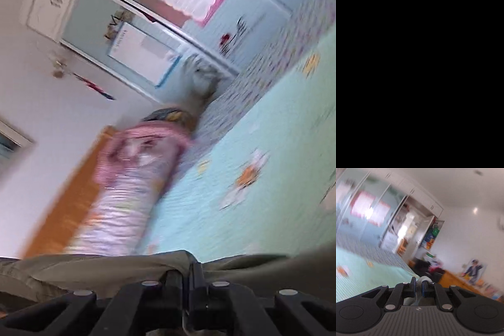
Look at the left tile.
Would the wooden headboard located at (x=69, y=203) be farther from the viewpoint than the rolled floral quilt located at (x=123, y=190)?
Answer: yes
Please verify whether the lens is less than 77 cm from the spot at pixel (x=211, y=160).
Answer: no
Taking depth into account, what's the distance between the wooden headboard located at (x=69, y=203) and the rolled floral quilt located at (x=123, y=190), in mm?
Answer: 546
